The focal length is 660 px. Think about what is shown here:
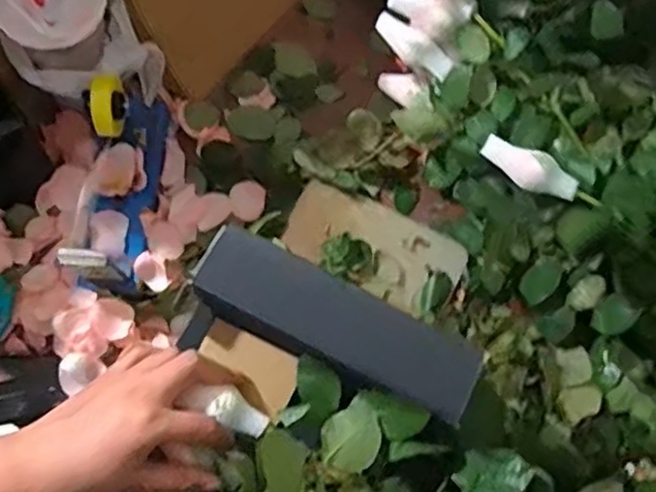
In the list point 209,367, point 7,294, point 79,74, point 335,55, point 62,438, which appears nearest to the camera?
point 62,438

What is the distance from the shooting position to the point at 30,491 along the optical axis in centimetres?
40.6

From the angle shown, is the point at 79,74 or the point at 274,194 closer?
the point at 79,74

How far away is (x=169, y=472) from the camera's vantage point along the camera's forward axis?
0.443 m

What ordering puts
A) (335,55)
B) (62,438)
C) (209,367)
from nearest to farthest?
(62,438), (209,367), (335,55)

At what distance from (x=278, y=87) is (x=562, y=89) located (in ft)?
0.959

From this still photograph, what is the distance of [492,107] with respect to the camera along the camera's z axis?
0.624 meters

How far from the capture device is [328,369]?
0.496 m

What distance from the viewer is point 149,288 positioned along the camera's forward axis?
2.099ft

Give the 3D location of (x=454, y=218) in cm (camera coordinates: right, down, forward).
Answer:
(13.3, -2.9, 69.9)

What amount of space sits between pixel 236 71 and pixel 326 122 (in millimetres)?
115

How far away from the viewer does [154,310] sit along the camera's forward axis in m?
0.635

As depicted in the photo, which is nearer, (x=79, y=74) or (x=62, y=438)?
(x=62, y=438)

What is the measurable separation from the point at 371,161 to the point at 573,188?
202 mm

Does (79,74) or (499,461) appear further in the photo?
(79,74)

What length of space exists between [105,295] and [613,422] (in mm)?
488

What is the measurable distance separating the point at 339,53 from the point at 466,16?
17.2 centimetres

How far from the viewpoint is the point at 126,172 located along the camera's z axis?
641mm

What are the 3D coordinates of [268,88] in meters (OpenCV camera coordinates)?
(-0.066, -0.174, 0.728)

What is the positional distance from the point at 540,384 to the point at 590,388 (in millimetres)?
50

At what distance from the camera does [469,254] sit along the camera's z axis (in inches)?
26.58

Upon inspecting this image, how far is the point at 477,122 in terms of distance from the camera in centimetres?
63.1

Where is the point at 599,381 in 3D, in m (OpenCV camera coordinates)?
(0.257, 0.128, 0.641)
